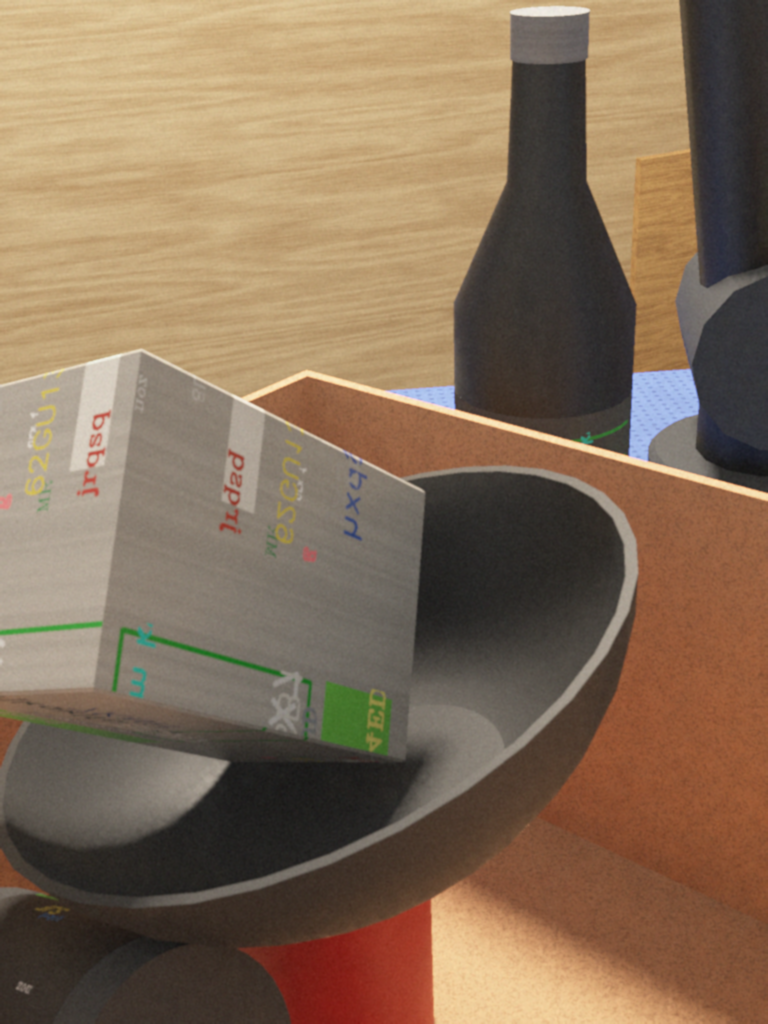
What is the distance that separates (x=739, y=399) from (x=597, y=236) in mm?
220

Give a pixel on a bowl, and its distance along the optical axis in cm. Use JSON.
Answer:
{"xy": [473, 694], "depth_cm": 39.1}

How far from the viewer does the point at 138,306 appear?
107.52 inches

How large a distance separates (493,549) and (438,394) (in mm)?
585

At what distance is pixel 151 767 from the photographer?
39.3 cm

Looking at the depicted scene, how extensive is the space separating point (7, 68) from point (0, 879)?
7.422 feet

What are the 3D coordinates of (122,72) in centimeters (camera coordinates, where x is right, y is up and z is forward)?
(-49.2, 82.6, 253.6)

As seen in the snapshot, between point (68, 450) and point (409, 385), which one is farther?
point (409, 385)

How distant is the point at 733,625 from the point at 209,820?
0.614ft

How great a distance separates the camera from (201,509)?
1.022ft

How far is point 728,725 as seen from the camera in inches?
18.47

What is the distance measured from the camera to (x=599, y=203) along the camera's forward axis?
117.94 inches

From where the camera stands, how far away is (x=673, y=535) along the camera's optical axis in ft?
1.491

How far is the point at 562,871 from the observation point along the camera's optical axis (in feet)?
1.705

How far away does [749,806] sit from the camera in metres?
0.476

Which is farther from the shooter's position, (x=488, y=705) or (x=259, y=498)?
(x=488, y=705)

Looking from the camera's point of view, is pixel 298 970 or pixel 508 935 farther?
pixel 508 935

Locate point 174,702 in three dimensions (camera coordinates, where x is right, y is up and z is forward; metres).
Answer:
(-0.046, -0.042, 0.298)
